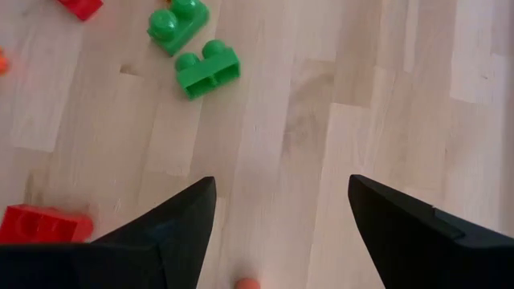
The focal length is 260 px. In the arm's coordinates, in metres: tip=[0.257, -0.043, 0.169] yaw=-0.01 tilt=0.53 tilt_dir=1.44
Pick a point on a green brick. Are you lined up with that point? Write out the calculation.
Green brick: at (202, 75)
Spot straight below the gripper: (249, 189)
Gap right in the image ≈ -0.049 m
Gap up in the image ≈ 0.108 m
Image right, in the arm's axes = (cos(yaw), sin(yaw)) = (cos(-0.01), sin(-0.01)) = (1.000, -0.010)
Image up, in the arm's axes = (-sin(yaw), cos(yaw)) = (0.010, 1.000)
Move = gap right × image right + gap up × image up = -0.049 × (1.000, -0.010) + 0.108 × (0.010, 1.000) = (-0.048, 0.108) m
Target = tip + move = (0.257, -0.043) + (-0.048, 0.108) = (0.209, 0.065) m
Length of the move = √((-0.048)² + 0.108²) = 0.118 m
Lined up (within 0.02 m)? 0.118 ≥ 0.02, so no
